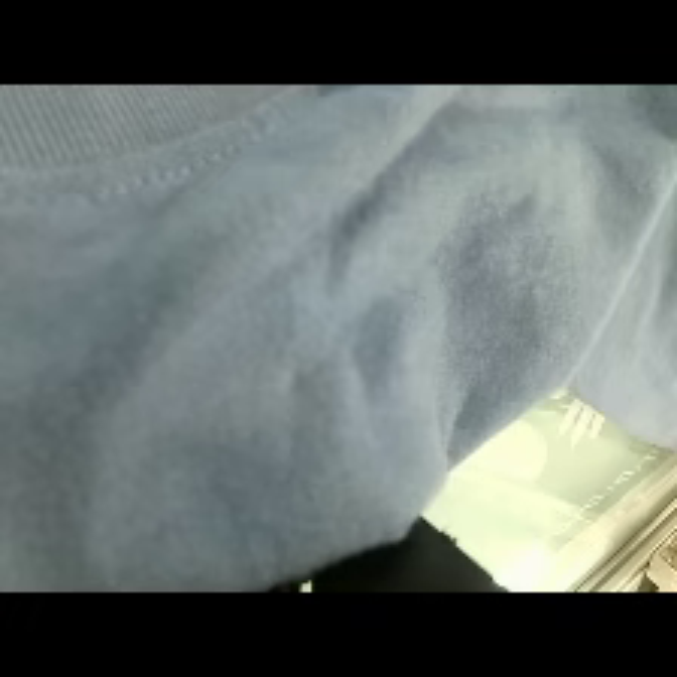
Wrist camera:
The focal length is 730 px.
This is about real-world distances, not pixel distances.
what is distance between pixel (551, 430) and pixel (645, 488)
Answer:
17.2 centimetres
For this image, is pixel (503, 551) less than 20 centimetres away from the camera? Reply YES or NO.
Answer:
NO
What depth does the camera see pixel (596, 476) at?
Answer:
38.0 centimetres
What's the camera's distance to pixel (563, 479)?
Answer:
34.9 centimetres
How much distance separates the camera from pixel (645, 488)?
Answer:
44.9 centimetres
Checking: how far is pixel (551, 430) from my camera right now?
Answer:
31.8 centimetres
